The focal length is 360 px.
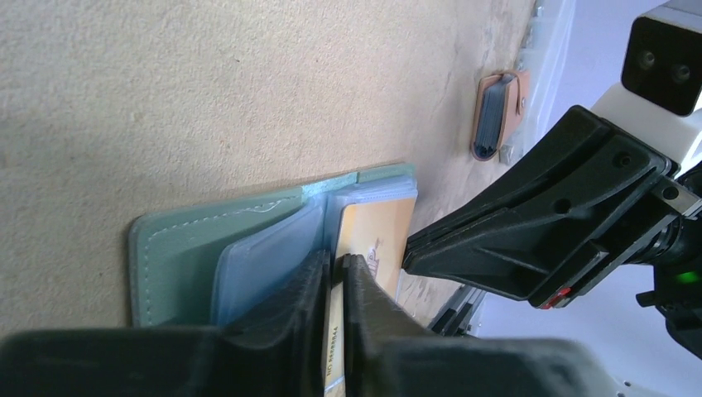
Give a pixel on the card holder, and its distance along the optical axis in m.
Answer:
[173,248], 0.092 m

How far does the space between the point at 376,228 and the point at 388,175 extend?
0.135 ft

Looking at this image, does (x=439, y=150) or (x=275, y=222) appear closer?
(x=275, y=222)

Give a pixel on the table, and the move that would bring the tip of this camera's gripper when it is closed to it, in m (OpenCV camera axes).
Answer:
[207, 99], offset (-0.031, -0.051, -0.056)

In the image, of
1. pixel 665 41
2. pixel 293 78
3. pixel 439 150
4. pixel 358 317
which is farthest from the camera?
pixel 439 150

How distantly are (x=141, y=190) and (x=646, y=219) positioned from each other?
0.22 meters

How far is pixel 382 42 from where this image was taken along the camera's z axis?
161mm

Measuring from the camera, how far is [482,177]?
1.433 feet

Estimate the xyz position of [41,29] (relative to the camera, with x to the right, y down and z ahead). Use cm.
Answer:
(-5.5, -3.0, 6.2)

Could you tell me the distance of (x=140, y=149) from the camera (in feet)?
0.27

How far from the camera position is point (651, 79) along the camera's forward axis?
0.581ft

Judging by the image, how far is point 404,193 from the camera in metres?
0.18

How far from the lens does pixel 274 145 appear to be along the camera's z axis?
117 mm

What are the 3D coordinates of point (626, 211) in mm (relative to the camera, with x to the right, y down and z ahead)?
(134, 6, 175)

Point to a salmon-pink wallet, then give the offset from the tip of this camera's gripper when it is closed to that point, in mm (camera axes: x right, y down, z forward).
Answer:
(500, 112), offset (137, -103, 170)

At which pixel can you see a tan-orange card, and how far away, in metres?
[372, 241], 0.163 metres

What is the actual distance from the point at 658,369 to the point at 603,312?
113 mm

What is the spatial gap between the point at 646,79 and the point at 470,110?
146 millimetres

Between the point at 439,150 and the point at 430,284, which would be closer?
the point at 439,150

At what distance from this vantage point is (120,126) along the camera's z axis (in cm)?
7.6

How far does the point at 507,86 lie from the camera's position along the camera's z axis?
30.7 centimetres
